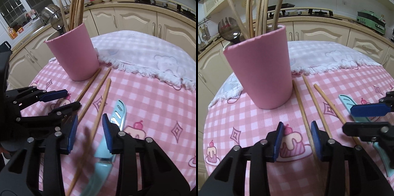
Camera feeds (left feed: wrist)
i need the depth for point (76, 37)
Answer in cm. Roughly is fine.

12 cm or so.

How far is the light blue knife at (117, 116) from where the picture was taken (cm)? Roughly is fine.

I'd say 14 cm.

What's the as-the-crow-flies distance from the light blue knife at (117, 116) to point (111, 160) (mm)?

Roughly 69 mm.

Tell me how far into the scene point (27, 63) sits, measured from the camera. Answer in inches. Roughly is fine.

It's roughly 30 in from the lens.

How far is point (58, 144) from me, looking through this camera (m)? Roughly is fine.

It's about 0.07 m away.

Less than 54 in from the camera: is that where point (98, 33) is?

yes

